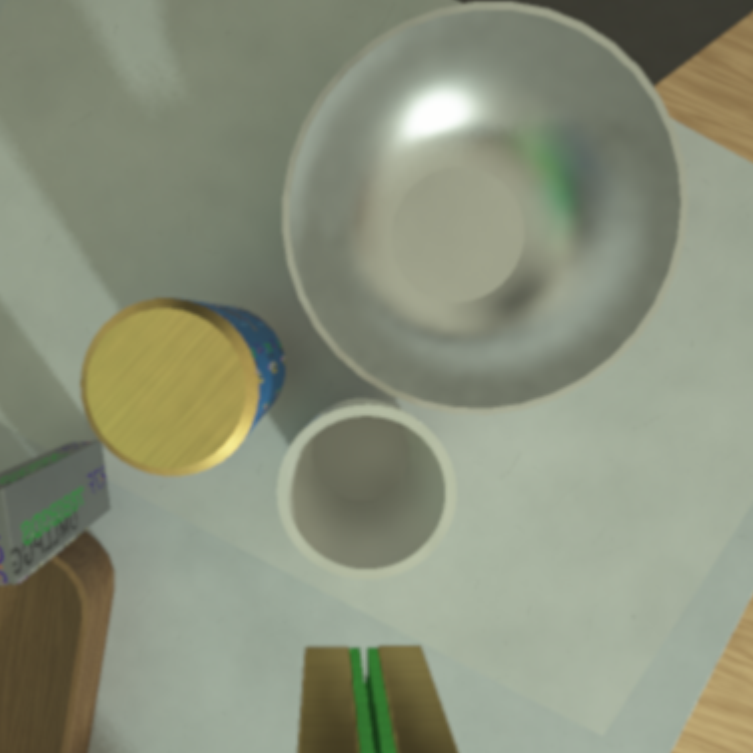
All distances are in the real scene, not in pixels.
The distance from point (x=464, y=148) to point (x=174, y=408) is 21 cm.
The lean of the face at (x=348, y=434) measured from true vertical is 90 degrees.
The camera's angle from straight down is 6 degrees.
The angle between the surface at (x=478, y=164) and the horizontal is 9 degrees.
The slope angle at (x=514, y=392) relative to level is 74 degrees.
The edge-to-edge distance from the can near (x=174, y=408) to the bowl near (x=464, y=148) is 2 cm.
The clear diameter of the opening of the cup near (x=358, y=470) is 7 cm.
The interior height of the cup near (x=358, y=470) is 8 cm.
